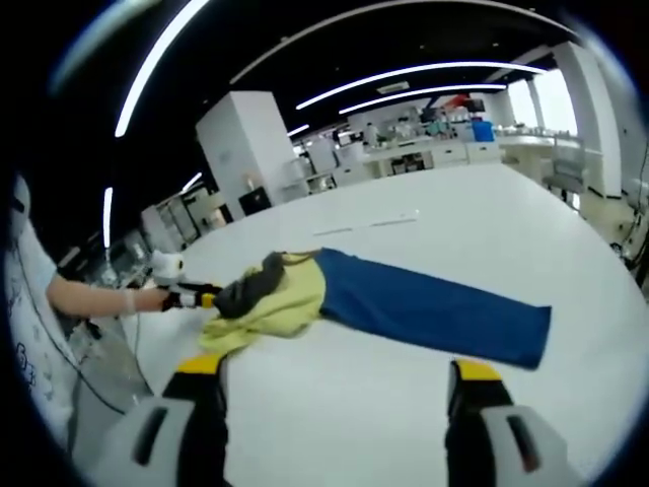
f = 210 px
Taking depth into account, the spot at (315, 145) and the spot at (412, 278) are 251.5 cm apart.
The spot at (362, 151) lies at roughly 236.8 cm from the camera.
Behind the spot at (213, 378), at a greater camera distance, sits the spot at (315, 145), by 226.6 cm.
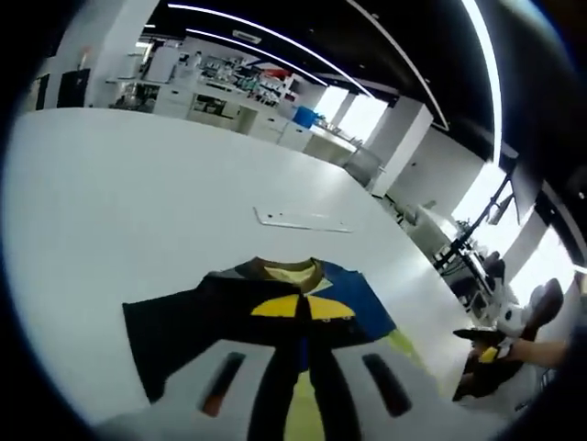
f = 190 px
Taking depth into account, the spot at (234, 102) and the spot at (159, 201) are 212.4 cm apart.
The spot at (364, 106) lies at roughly 542.1 cm from the camera.
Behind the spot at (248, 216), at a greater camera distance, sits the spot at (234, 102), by 150.2 cm.
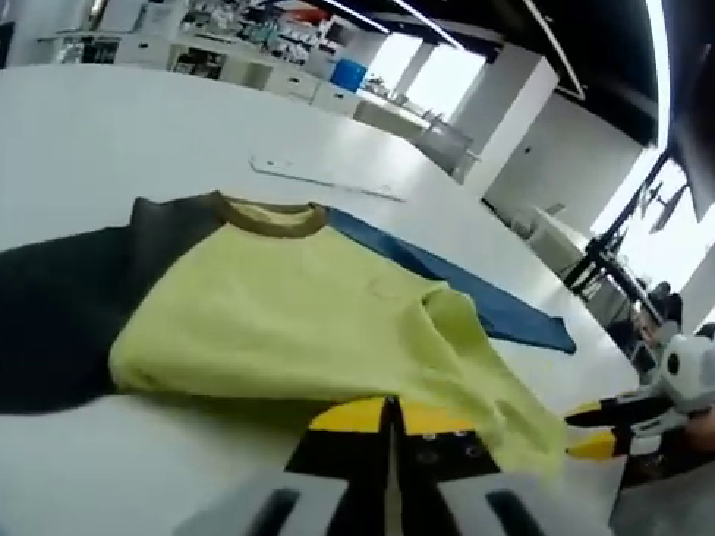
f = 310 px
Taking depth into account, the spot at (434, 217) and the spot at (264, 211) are 35.8 cm apart.
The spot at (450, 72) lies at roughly 499.0 cm from the camera.
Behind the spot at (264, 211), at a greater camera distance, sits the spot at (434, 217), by 26.1 cm.
